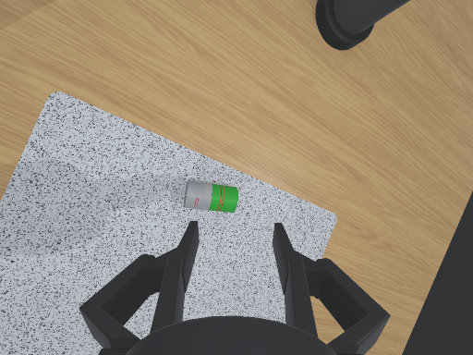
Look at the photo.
gripper-frame offset to the surface at <182, 143>?
A) right: 6.8 cm; down: 2.7 cm; forward: 13.2 cm
B) right: 6.8 cm; up: 2.7 cm; forward: 13.2 cm
C) left: 6.8 cm; down: 2.7 cm; forward: 13.2 cm
D) left: 6.8 cm; up: 2.7 cm; forward: 13.2 cm
Answer: D)
5 cm forward along the gripper axis — would that still leave it short of the battery?
A) Yes
B) No
Answer: A)
The surface at <5, 167> — how far ahead of the fingertips along the approach axis?
A) 3.7 cm
B) 7.5 cm
Answer: B)
